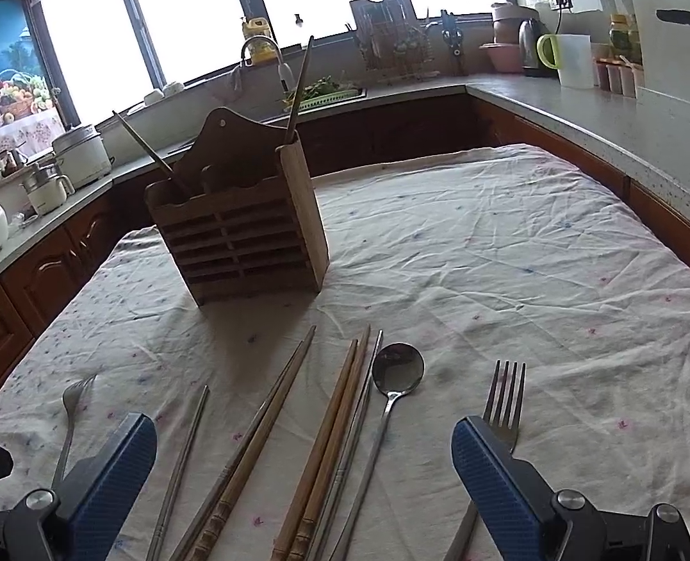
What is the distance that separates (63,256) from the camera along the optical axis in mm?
1124

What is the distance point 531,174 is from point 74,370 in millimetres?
630

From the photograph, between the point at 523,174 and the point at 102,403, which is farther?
the point at 523,174

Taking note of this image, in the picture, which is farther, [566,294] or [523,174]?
[523,174]

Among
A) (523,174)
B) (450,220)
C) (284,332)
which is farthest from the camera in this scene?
(523,174)

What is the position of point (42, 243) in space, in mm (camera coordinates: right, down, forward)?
(-997, -145, 1029)

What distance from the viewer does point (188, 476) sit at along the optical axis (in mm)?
216

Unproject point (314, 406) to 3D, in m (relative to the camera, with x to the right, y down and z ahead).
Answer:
(-0.019, 0.083, 0.251)

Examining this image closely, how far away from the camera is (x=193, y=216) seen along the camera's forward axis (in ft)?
1.135

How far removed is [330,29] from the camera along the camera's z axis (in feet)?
5.612

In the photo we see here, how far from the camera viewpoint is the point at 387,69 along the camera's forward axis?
151.7 cm

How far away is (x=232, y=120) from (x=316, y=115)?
0.999 metres

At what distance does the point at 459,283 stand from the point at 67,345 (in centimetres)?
45.3

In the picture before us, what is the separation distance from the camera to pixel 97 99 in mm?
1908

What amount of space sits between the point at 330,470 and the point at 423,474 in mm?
53

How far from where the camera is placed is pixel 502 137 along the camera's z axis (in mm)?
948

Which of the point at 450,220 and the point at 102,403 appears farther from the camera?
the point at 450,220

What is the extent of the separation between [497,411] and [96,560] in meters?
0.212

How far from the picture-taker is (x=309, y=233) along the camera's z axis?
364mm

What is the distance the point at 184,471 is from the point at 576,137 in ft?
2.173

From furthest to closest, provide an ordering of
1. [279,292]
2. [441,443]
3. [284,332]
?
[279,292] > [284,332] > [441,443]

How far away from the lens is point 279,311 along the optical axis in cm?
35.7

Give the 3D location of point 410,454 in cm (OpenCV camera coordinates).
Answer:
(3.9, 9.7, 20.5)
